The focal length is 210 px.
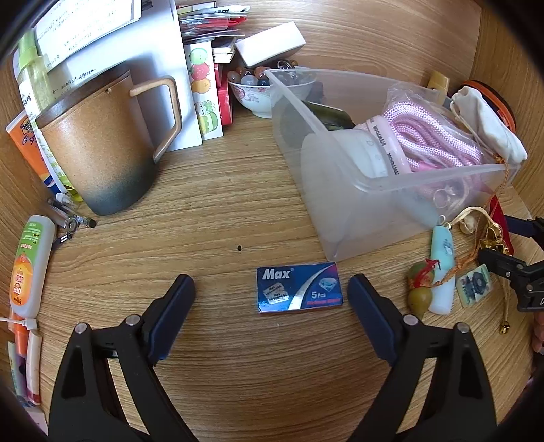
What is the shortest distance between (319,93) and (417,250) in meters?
0.172

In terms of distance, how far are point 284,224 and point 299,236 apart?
14 mm

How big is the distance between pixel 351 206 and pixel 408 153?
12.3 centimetres

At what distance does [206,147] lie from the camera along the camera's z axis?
20.0cm

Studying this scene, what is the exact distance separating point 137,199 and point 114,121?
71mm

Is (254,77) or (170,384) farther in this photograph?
(254,77)

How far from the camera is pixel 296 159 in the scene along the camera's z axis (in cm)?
14.2

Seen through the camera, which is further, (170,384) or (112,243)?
(112,243)

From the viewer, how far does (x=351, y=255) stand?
0.400 ft

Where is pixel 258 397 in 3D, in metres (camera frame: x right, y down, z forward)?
(-0.007, 0.091, 0.078)

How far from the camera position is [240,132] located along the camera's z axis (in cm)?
21.5

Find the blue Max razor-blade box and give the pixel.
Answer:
(299, 292)

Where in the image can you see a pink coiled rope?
(432, 136)

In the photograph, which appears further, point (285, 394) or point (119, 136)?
point (119, 136)

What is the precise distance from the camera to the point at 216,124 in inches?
7.78

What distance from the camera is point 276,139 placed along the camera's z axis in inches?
7.67

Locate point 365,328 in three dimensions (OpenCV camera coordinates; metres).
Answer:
(0.045, 0.052, 0.083)

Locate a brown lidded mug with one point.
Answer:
[99,143]

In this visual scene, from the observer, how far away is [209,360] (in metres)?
0.090

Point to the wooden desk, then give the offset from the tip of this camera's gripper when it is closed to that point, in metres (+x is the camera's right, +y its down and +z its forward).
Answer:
[211, 204], offset (-0.046, -0.046, 0.023)

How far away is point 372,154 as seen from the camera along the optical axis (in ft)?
0.289
